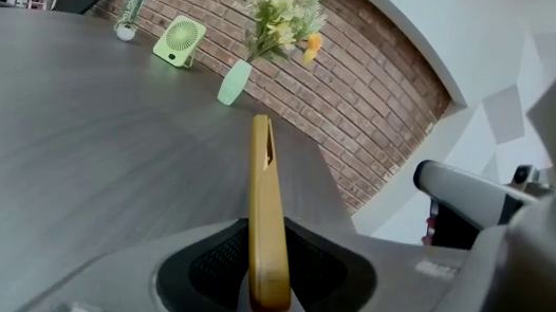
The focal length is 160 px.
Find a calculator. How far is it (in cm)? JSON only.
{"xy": [264, 189], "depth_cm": 10.3}
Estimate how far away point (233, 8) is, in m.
0.609
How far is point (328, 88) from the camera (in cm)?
68.1
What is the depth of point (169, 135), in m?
0.202
